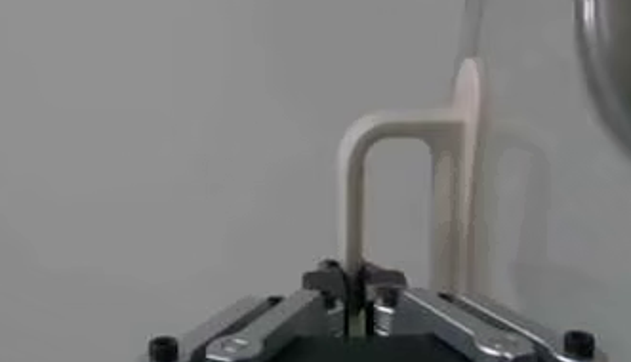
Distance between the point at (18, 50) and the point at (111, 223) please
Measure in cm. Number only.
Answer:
18.5
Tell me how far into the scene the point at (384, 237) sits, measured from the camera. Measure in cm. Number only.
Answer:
60.4
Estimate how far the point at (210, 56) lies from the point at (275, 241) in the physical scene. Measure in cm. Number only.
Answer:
18.5
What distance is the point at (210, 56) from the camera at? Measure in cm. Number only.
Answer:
56.5
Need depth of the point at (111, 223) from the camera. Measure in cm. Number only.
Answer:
61.3
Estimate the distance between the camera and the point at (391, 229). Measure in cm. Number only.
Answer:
60.1
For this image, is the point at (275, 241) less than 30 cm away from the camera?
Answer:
nope
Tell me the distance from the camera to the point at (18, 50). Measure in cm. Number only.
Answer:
57.5
